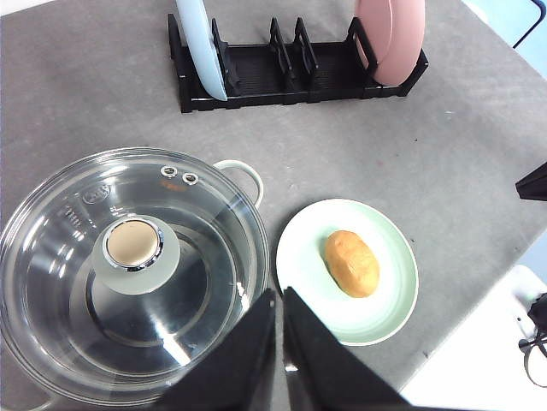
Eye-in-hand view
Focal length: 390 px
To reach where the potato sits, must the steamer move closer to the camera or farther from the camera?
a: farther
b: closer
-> a
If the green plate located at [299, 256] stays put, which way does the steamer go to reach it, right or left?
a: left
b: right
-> b
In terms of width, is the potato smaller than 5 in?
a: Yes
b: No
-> a
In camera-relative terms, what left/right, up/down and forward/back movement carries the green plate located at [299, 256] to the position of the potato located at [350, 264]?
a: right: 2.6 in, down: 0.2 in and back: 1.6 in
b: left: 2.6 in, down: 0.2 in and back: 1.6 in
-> a
